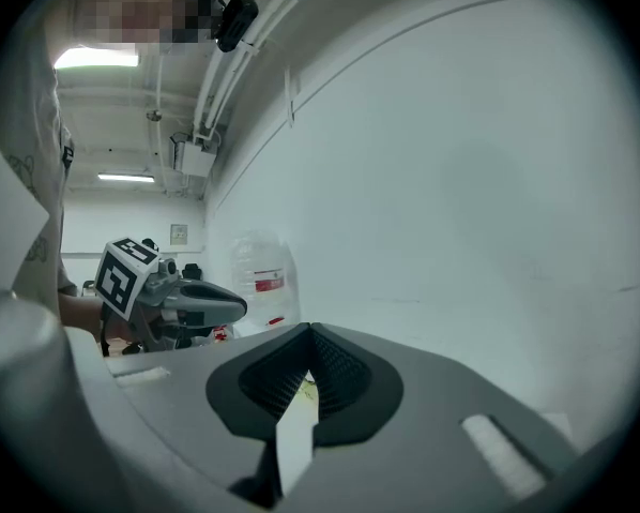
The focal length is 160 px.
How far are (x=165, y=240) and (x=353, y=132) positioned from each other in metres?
4.787

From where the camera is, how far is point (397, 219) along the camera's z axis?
46.1 cm

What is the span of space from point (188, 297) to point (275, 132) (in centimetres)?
122.6

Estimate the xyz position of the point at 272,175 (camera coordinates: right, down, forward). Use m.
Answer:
(-0.318, -0.543, 0.982)

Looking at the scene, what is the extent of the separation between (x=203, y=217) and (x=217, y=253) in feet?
7.689

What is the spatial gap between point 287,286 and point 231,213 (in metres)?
1.341

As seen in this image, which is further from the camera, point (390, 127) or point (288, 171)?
point (288, 171)

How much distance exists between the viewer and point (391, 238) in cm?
48.2

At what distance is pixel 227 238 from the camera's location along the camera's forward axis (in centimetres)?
182.8

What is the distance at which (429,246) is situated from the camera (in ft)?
1.315

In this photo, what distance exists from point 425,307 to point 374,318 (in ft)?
0.596

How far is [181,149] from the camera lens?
158.1 cm

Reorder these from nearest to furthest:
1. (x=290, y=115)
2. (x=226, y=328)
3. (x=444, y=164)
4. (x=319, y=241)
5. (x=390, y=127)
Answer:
1. (x=444, y=164)
2. (x=390, y=127)
3. (x=319, y=241)
4. (x=290, y=115)
5. (x=226, y=328)

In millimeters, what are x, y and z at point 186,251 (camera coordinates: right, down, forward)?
(-3505, -101, 3533)

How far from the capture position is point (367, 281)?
21.71 inches

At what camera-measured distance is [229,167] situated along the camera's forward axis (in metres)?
1.818

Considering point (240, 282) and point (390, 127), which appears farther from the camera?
point (240, 282)

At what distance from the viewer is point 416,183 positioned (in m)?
0.404

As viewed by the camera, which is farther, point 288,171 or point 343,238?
point 288,171

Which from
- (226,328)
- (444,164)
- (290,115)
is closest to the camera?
(444,164)

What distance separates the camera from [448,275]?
36.6 centimetres

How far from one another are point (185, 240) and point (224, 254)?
107.25 inches

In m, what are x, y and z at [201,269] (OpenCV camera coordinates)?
(-3.214, 0.385, 3.819)
